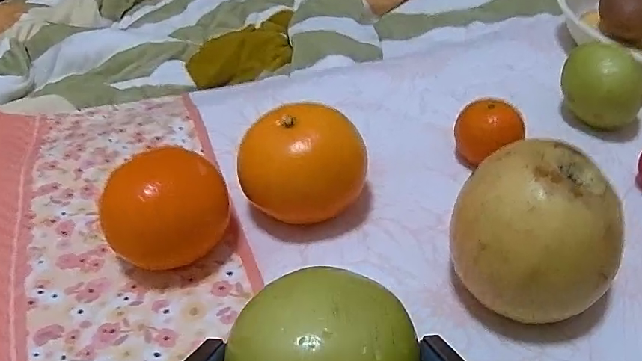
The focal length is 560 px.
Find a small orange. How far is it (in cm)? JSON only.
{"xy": [164, 206], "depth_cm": 22.4}
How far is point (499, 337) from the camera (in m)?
0.21
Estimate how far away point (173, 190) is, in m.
0.23
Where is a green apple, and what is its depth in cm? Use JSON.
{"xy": [322, 358], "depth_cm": 12.6}
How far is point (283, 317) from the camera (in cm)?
13.3
